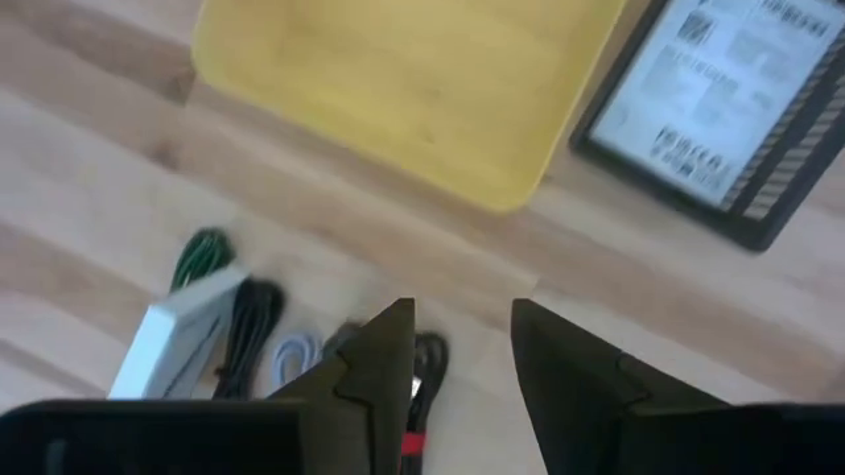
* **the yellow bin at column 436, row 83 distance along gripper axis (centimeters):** 19
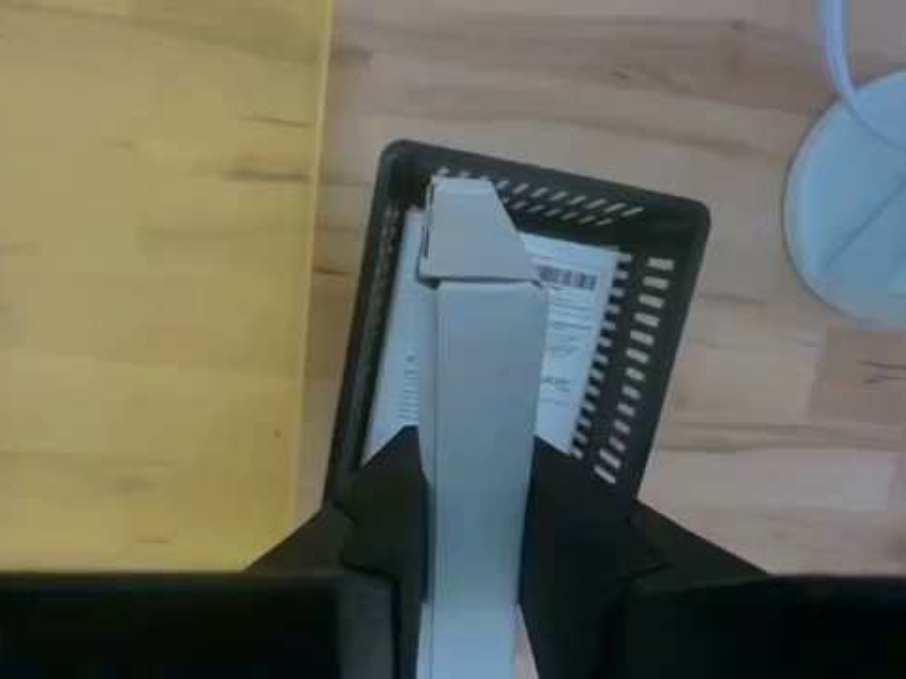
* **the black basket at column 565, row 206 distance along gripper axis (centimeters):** 13
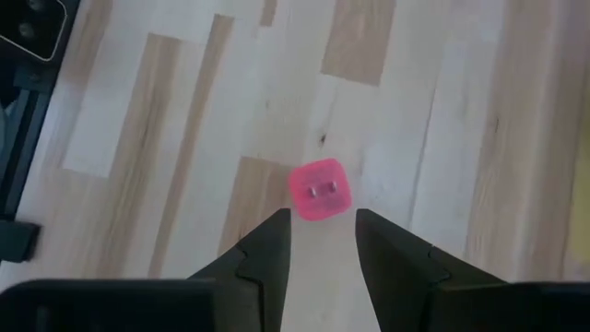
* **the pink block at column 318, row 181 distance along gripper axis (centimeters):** 7
